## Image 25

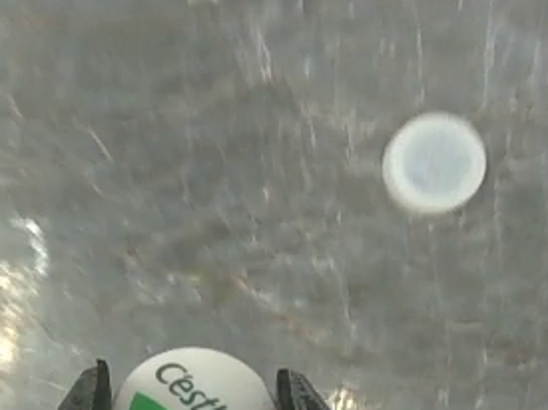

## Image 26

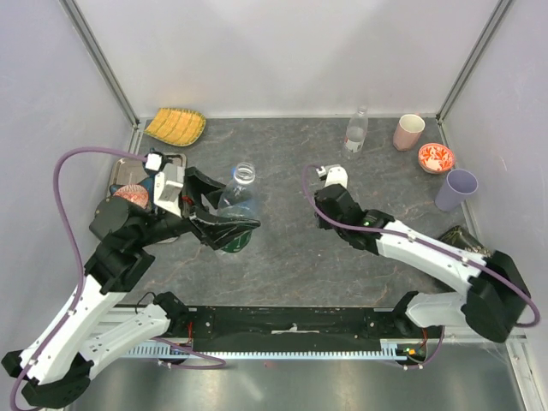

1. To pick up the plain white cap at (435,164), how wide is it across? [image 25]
3.3 centimeters
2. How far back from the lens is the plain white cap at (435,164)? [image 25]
25.4 centimeters
